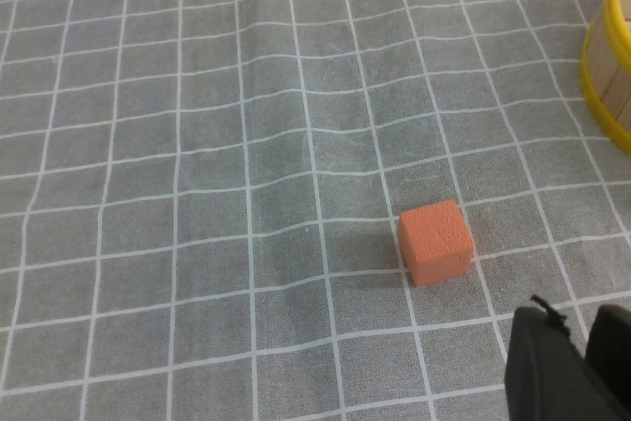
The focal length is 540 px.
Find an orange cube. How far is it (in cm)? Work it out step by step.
Pixel: (433, 233)
Edges: (425, 206), (446, 279)
Size in pixels = √((446 − 425)² + (279 − 206)²) = 76 px
Real size ≈ 4.7 cm
Distance = focal length × real size / size in pixels = 540 × 4.7 / 76 = 33.4 cm
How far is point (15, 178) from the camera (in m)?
0.385
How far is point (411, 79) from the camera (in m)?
0.421
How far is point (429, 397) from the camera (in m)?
0.298
